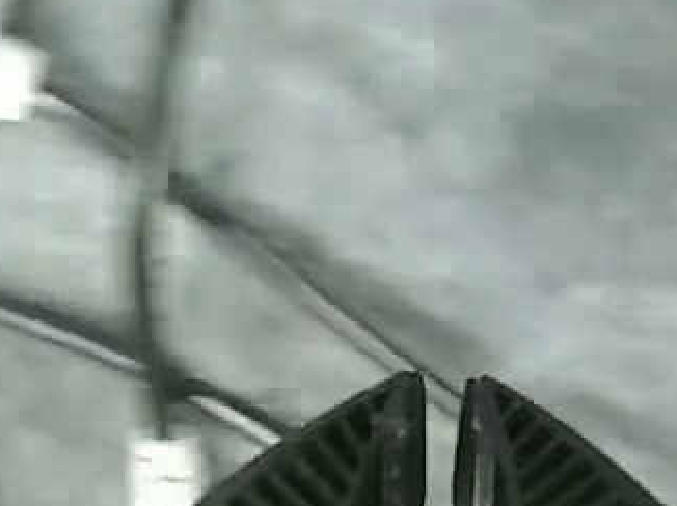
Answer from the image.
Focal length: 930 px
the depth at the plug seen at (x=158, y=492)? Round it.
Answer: 7 in
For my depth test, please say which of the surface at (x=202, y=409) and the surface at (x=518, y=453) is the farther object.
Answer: the surface at (x=202, y=409)
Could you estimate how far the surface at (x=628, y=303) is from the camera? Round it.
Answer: 6 in
